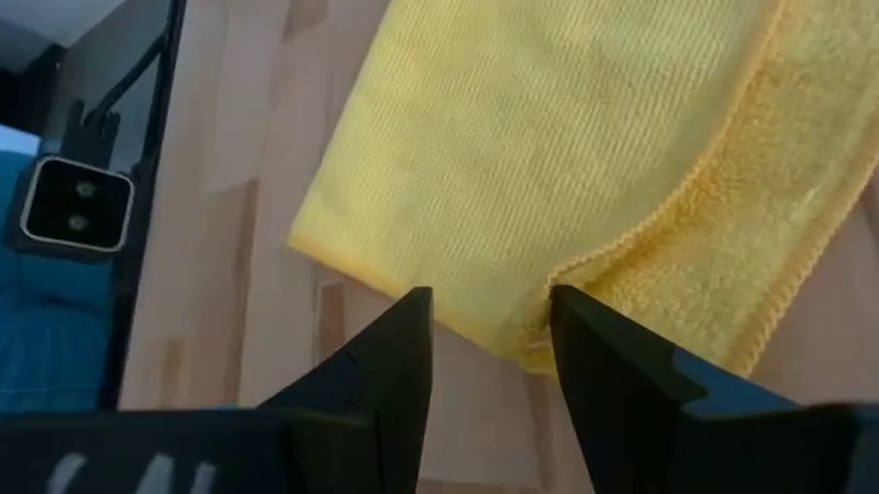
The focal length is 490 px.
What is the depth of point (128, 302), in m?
0.26
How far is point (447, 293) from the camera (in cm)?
15.0
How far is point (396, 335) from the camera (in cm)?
7.8
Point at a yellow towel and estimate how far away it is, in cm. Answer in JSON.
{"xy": [626, 105], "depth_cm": 13.3}
